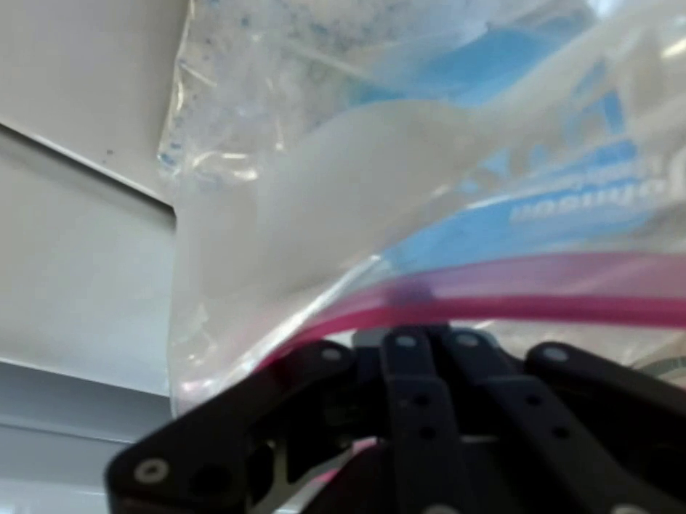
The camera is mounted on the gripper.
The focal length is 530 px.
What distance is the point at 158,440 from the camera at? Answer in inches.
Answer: 3.5 in.
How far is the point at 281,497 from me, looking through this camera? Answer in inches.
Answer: 4.2 in.
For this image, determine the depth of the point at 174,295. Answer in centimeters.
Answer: Estimated at 22.1 cm.
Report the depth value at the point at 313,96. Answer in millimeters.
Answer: It's about 194 mm away.
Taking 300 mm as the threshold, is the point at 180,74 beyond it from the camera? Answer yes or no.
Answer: no
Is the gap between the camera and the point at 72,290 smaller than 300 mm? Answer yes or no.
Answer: yes
